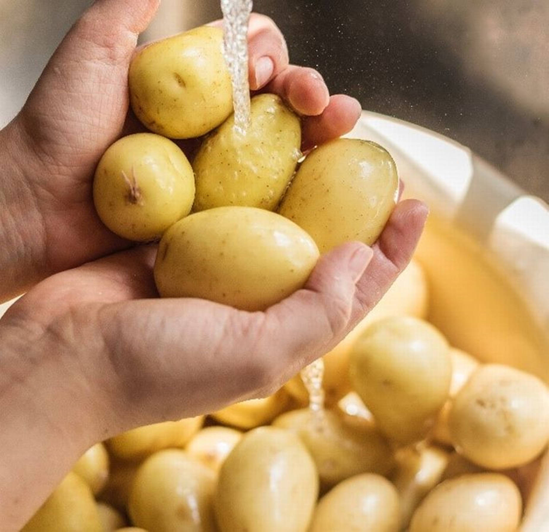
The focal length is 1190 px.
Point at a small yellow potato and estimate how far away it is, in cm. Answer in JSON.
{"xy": [235, 257], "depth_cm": 44.9}
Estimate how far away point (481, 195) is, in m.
0.650
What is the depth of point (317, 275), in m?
0.437
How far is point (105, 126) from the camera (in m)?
0.515
